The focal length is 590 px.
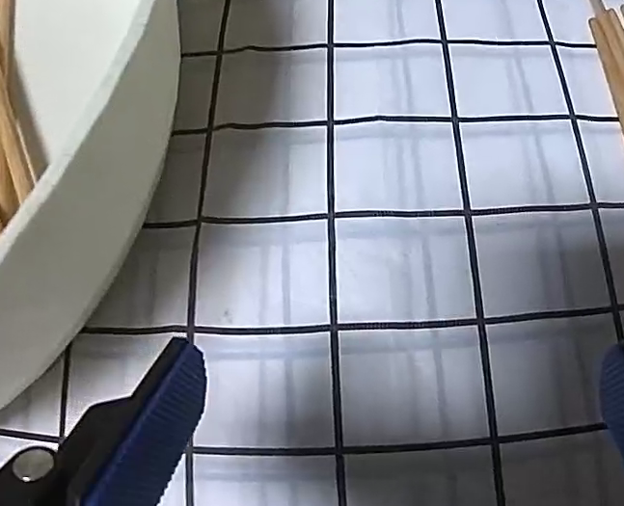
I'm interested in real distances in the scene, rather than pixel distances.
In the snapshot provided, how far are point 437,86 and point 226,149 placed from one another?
0.085 meters

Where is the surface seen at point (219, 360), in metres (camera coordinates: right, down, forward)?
(-0.030, 0.035, 0.186)

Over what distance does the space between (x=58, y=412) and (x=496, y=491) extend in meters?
0.142

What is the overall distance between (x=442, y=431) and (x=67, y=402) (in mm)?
123

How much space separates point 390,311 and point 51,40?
0.564 ft

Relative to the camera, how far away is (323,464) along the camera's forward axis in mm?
171

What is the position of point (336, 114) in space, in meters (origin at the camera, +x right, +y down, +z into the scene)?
(0.009, -0.052, 0.217)

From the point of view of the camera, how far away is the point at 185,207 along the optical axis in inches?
8.19

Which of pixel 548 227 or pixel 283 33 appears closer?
pixel 548 227

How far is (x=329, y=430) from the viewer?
0.573 feet

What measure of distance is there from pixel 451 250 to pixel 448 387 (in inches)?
1.83

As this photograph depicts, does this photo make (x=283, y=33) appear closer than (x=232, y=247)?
No

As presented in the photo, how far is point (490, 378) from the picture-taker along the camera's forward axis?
0.176 meters

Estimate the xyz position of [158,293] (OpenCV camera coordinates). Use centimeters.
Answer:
(-5.2, 1.4, 19.6)

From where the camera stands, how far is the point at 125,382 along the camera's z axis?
18.5 cm

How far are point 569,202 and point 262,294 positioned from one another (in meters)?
0.111

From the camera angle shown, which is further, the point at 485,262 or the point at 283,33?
the point at 283,33

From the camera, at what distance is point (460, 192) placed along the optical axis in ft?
0.659

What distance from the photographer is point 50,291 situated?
14.4 centimetres

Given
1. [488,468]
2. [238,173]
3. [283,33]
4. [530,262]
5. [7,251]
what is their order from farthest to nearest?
1. [283,33]
2. [238,173]
3. [530,262]
4. [488,468]
5. [7,251]

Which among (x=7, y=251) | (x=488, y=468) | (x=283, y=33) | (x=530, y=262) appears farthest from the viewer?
(x=283, y=33)

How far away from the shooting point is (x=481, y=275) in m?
0.189

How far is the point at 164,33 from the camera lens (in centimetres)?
15.9
